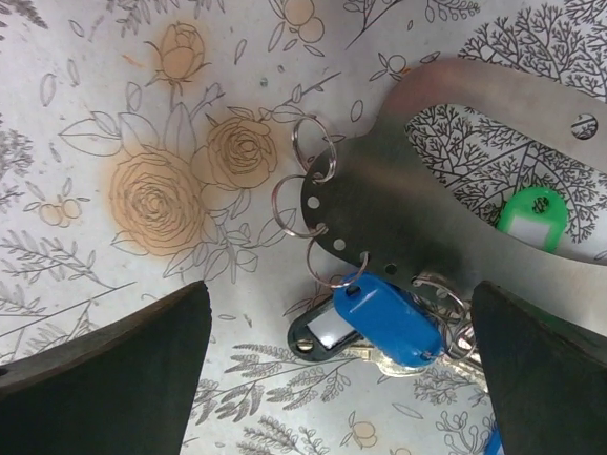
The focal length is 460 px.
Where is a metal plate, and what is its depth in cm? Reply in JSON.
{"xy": [398, 218], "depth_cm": 16.0}
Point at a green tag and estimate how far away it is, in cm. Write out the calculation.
Position in the image: (534, 212)
Edge pixels: (508, 202), (564, 228)
Apparent size = sqrt((564 - 508)**2 + (228 - 202)**2) = 62 px
Physical size ~ 2.1 cm
Distance from the camera = focal length * physical size / apparent size = 460 * 2.1 / 62 = 15.6 cm
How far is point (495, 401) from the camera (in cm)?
12.8
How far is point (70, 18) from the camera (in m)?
0.160
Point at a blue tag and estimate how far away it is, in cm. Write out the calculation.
Position in the image: (385, 317)
Edge pixels: (350, 286), (434, 360)
Apparent size = sqrt((434 - 350)**2 + (360 - 286)**2) = 112 px
Physical size ~ 4.4 cm
Distance from the camera = focal length * physical size / apparent size = 460 * 4.4 / 112 = 18.1 cm
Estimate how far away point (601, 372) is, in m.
0.077
